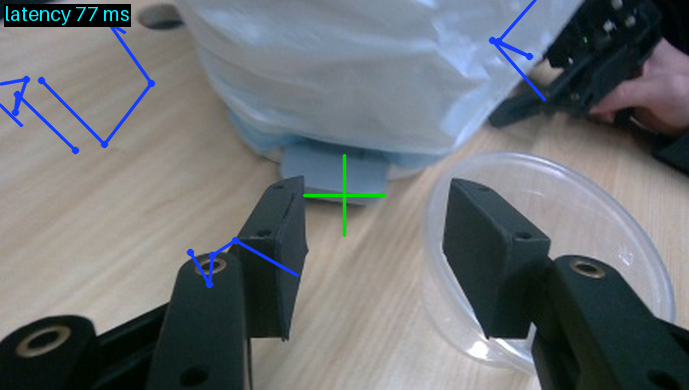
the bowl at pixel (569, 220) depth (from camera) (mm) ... 258
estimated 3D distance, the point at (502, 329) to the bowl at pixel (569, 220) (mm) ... 220
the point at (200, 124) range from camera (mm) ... 267
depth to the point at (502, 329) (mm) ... 80
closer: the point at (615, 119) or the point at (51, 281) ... point at (51, 281)
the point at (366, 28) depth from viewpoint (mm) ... 128
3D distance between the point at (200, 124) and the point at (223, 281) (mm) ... 230
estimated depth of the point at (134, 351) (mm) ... 63
